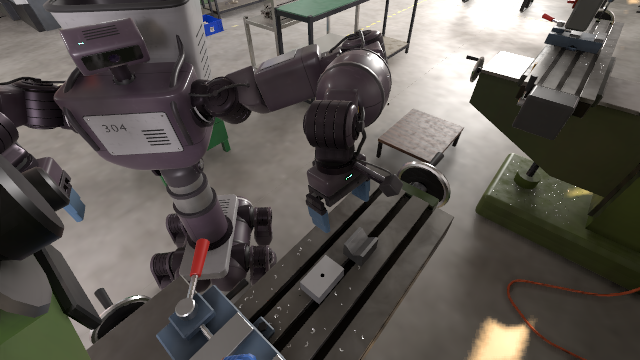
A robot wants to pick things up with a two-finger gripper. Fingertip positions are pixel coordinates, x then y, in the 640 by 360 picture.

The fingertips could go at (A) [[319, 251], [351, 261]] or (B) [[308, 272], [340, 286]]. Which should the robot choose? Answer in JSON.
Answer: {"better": "B", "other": "misses"}

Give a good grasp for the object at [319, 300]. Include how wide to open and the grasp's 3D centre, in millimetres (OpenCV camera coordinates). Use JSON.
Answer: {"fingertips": [[312, 265], [332, 297]], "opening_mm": 82, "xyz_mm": [5, 210, 611]}

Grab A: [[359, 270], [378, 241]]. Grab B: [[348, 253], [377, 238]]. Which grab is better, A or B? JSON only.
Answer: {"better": "A", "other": "finger_hits_object"}

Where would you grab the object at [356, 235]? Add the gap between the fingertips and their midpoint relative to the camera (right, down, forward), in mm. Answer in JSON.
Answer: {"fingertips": [[343, 242], [378, 254]], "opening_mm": 82, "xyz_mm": [91, 154, 661]}

